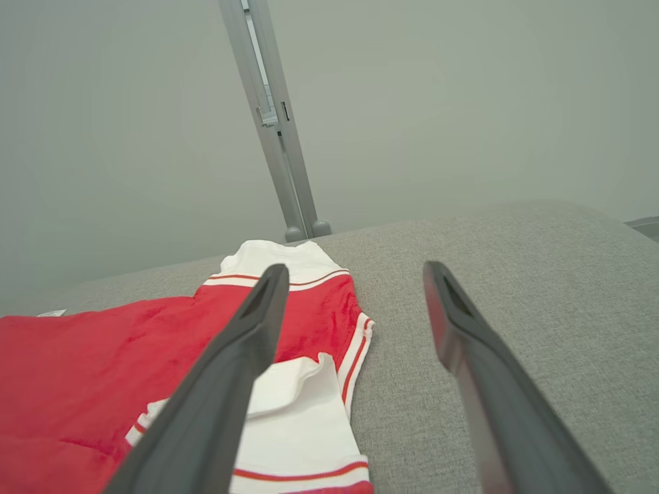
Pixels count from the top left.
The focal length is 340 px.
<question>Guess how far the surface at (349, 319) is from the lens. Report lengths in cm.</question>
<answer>28.6 cm</answer>
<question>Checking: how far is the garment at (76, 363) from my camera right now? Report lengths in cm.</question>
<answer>31.5 cm</answer>
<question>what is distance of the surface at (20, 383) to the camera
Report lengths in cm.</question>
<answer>30.6 cm</answer>
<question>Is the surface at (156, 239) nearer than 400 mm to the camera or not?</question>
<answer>no</answer>
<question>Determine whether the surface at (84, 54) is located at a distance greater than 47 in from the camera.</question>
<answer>no</answer>
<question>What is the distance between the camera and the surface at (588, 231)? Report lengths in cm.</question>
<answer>36.6 cm</answer>
